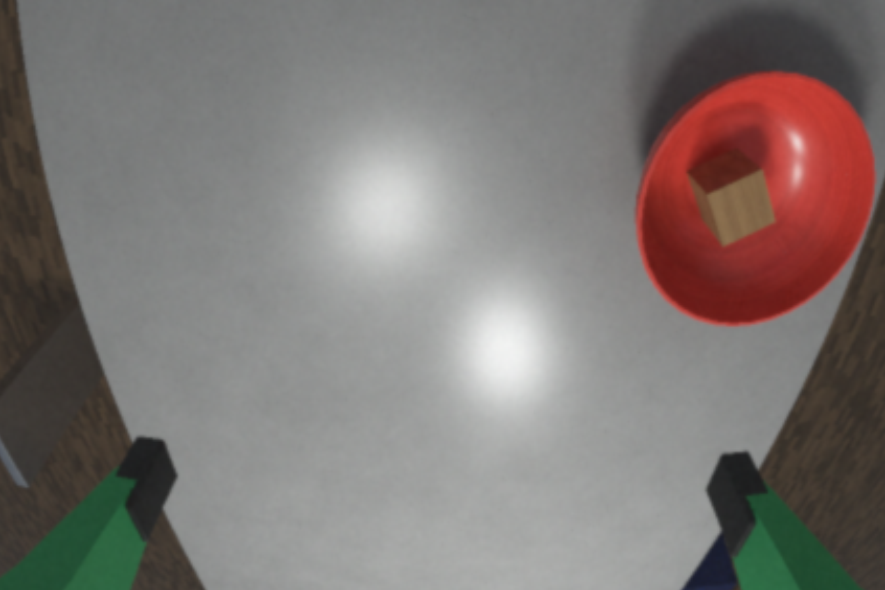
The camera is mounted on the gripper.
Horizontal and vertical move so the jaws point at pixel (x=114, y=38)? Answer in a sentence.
Translate 0.254 m left and 0.066 m up.
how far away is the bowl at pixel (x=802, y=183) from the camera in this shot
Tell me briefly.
About 0.384 m from the camera.
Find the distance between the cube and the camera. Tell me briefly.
Looks like 0.356 m.
